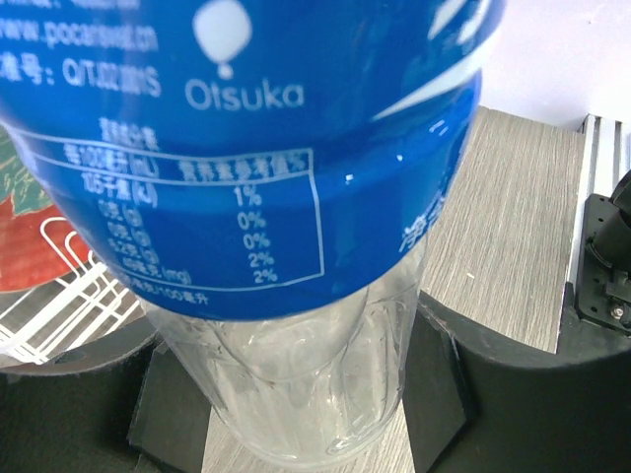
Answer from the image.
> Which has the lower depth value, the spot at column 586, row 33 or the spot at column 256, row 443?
Of the spot at column 586, row 33 and the spot at column 256, row 443, the one in front from the camera's view is the spot at column 256, row 443.
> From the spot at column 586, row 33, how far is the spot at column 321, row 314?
The spot at column 321, row 314 lies at a distance from the spot at column 586, row 33 of about 68.9 cm.
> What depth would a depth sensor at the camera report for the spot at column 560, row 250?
The spot at column 560, row 250 is at a depth of 45.3 cm.
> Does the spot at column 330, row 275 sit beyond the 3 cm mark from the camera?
Yes
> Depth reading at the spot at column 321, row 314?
In camera coordinates, the spot at column 321, row 314 has a depth of 7.2 cm.
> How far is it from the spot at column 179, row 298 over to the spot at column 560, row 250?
The straight-line distance between the spot at column 179, row 298 and the spot at column 560, row 250 is 49.9 cm.
